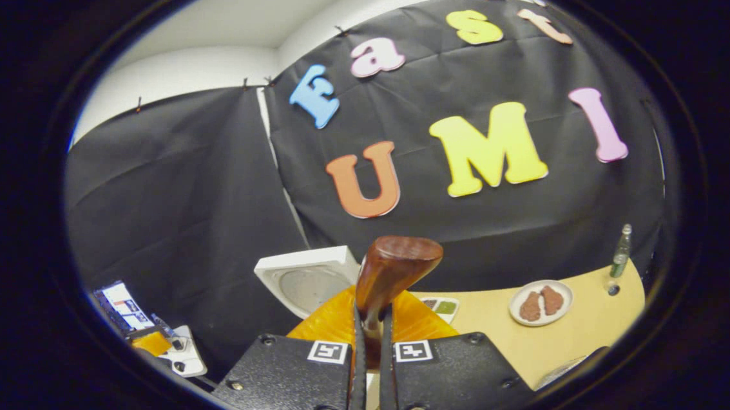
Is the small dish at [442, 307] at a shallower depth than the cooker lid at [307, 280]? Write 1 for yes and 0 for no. 0
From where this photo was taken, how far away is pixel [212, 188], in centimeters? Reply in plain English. Seen from the camera, pixel [212, 188] lies at a depth of 87.2 cm.
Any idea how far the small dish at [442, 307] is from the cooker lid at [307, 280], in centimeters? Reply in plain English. The distance separating the small dish at [442, 307] and the cooker lid at [307, 280] is roughly 46.2 cm.
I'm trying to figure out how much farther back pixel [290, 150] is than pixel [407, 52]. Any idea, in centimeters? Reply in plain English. The depth gap between pixel [407, 52] and the farther pixel [290, 150] is 42.7 cm.
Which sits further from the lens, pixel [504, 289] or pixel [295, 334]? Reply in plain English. Of pixel [295, 334] and pixel [504, 289], the camera is farther from pixel [504, 289].
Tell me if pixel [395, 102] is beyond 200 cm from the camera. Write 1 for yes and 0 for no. 0
